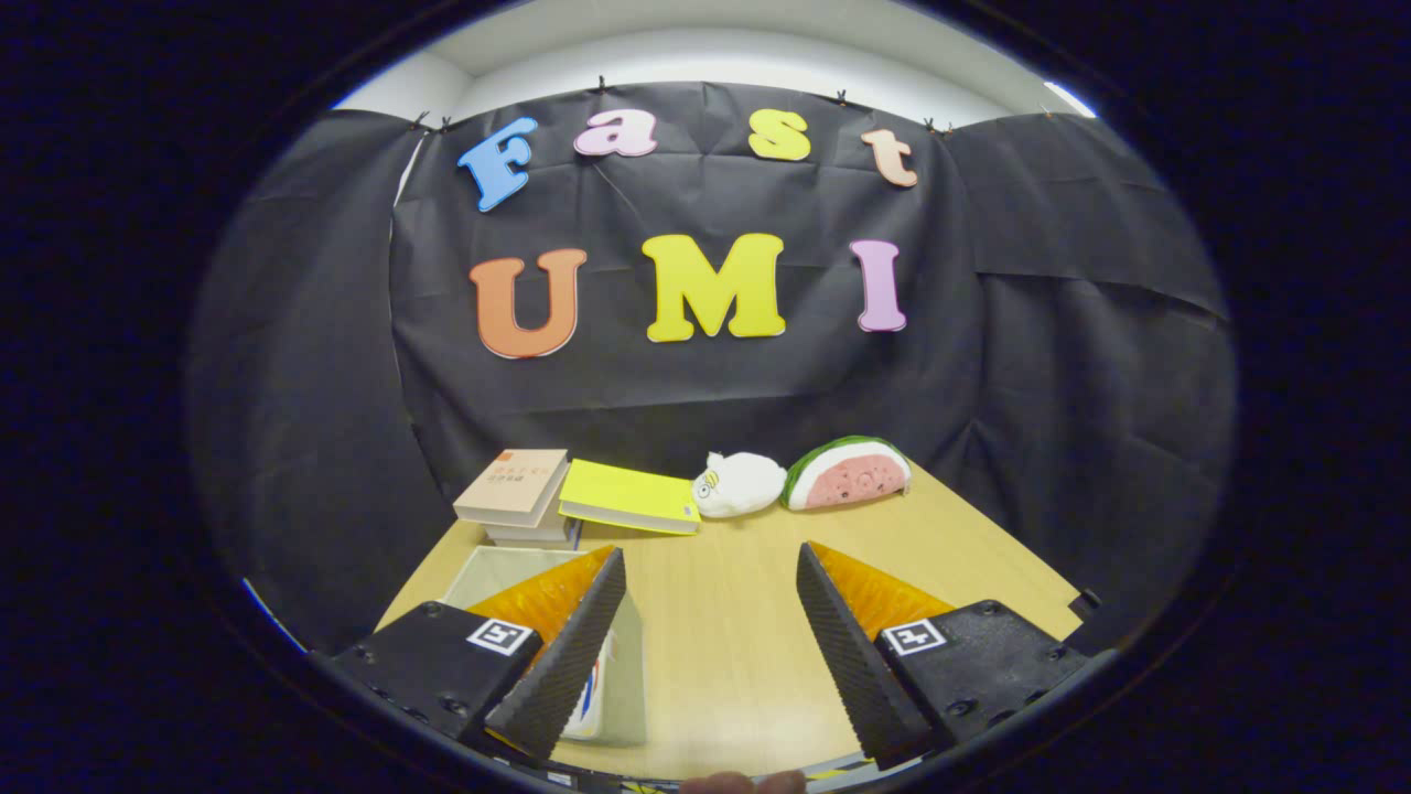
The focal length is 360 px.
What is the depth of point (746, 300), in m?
0.849
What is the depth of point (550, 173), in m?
0.687
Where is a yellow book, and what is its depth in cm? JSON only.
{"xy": [624, 497], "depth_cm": 60.7}
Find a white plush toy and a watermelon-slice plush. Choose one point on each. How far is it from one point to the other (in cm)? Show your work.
White plush toy: at (736, 486), depth ~ 65.1 cm
Watermelon-slice plush: at (854, 470), depth ~ 65.1 cm
Gap in the image plane ~ 23.5 cm
Depth gap = 65.1 - 65.1 = 0.0 cm
Total distance = sqrt(gap in the image plane**2 + depth gap**2) = sqrt(23.5**2 + 0.0**2) = 23.5 cm
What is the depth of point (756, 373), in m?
0.894
